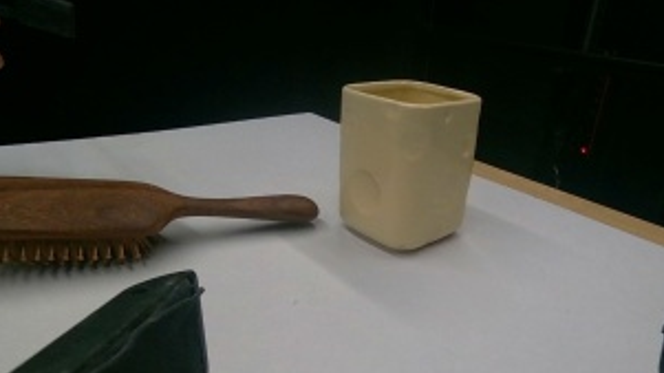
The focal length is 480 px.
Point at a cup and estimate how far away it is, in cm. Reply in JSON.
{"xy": [407, 160], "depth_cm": 32.2}
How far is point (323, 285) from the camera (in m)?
0.32
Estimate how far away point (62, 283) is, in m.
0.30
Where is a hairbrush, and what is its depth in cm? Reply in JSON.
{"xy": [67, 219], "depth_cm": 29.6}
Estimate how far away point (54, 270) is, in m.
0.31
